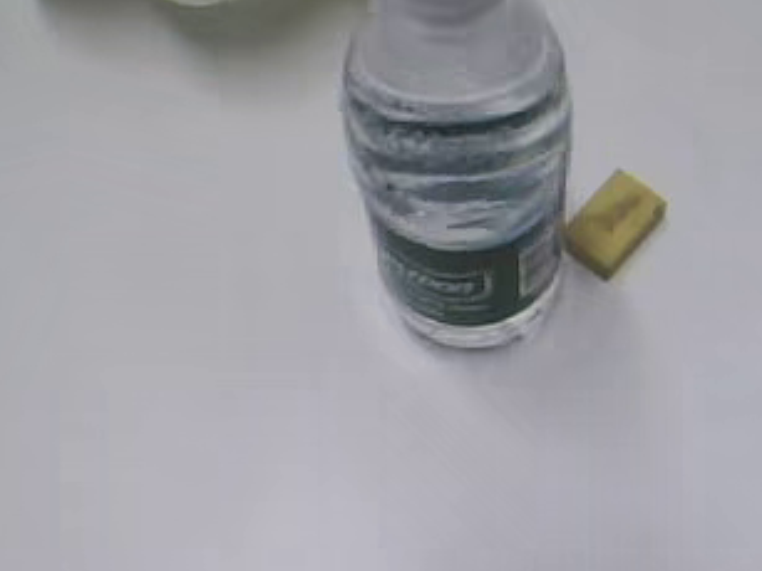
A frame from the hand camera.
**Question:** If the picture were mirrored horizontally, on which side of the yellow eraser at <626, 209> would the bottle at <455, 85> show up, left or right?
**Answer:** Right.

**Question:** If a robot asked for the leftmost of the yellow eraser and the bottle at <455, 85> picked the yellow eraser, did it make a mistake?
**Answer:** Yes.

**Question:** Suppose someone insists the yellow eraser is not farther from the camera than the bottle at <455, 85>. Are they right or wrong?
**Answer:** Wrong.

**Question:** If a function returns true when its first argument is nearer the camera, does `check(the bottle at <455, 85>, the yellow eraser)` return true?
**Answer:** Yes.

